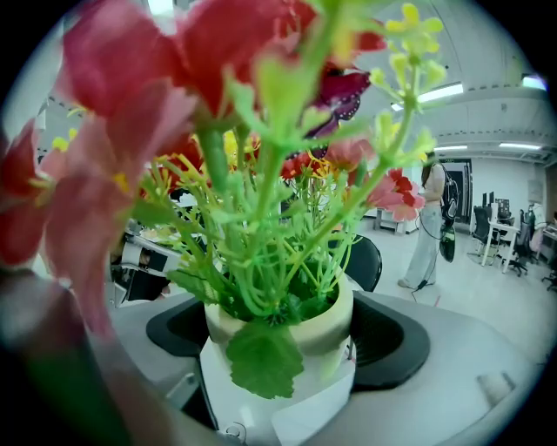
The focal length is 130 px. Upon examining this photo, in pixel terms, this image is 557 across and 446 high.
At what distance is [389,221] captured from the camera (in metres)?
3.154

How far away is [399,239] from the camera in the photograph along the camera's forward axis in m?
2.507

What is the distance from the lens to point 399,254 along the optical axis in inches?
71.38

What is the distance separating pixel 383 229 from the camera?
3396 millimetres

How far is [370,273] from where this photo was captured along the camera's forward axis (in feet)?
1.410
